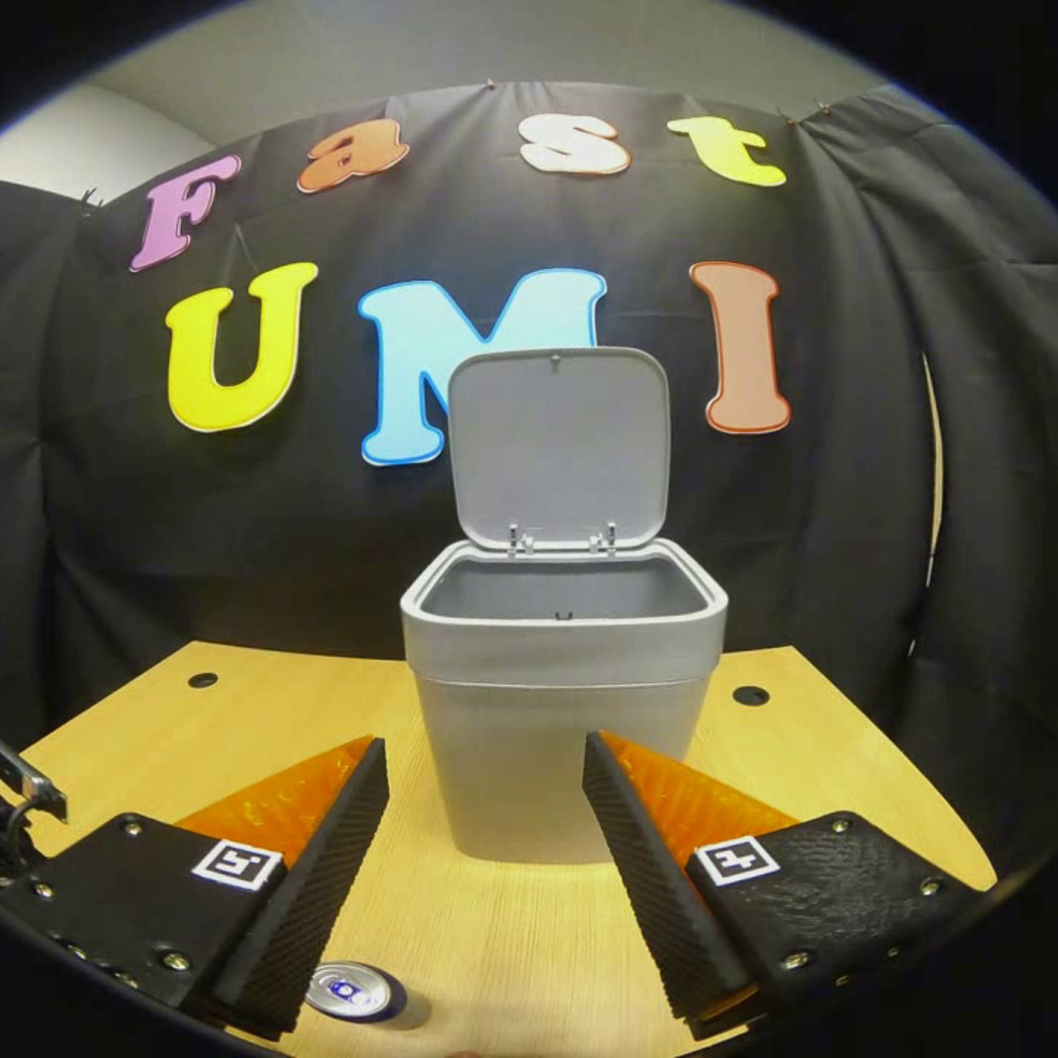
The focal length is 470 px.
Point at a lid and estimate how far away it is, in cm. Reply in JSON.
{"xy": [560, 445], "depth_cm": 38.3}
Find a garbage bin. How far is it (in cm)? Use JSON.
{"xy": [560, 691], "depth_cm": 25.6}
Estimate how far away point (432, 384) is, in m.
0.573
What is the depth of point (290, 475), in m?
0.642
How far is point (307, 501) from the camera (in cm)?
64.9
